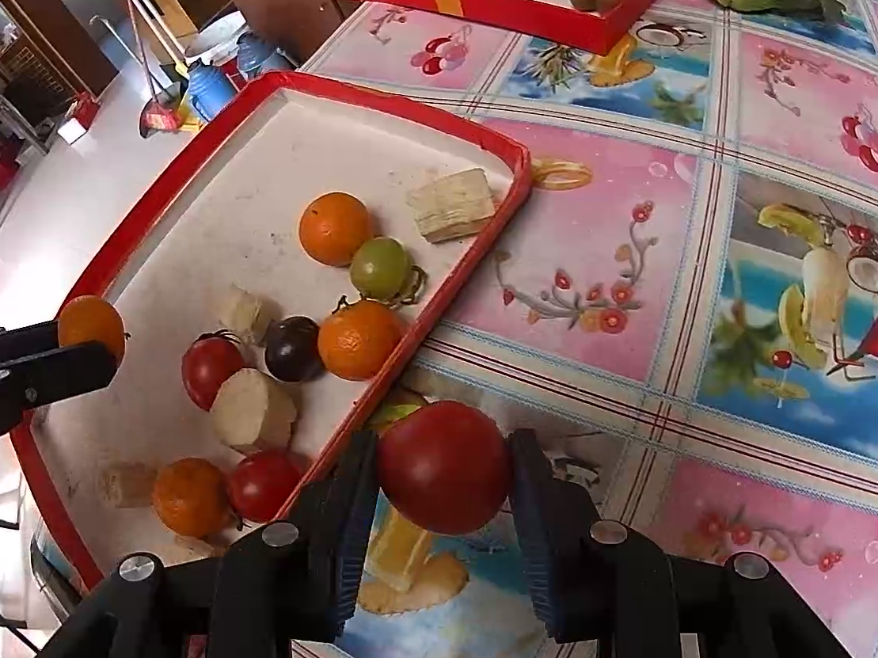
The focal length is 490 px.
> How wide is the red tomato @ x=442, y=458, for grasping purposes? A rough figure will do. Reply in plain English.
A grasp on the red tomato @ x=442, y=458 requires a jaw opening of about 3 centimetres.
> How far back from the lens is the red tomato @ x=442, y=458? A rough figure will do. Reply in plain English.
Seen from the camera, the red tomato @ x=442, y=458 lies at a depth of 10 centimetres.
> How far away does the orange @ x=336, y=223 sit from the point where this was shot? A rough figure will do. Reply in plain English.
Along the camera's viewing axis, the orange @ x=336, y=223 is 22 centimetres out.
